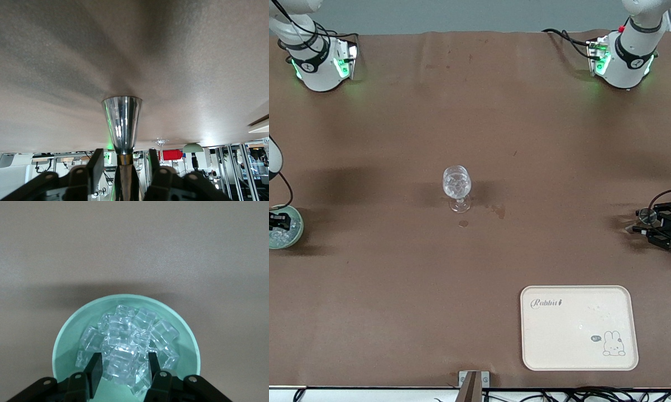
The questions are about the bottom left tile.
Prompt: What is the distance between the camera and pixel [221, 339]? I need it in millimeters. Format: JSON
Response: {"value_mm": 196}

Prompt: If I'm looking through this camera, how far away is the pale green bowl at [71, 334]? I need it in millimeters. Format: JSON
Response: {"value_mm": 156}

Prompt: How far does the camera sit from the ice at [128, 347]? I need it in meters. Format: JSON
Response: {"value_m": 0.169}

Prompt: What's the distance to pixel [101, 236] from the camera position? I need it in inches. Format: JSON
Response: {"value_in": 7.1}

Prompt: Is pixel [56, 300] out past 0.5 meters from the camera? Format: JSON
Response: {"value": false}

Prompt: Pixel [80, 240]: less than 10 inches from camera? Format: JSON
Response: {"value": true}

